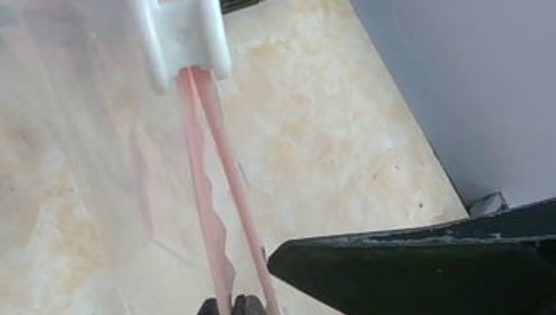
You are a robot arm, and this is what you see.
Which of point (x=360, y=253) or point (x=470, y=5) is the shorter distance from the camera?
Point (x=360, y=253).

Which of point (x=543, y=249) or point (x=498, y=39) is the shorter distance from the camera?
Point (x=543, y=249).

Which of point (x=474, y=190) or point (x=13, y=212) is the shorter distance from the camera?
Point (x=13, y=212).

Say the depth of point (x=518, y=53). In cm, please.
68.7 cm.

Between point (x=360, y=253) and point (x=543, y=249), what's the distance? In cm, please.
4.4 cm.

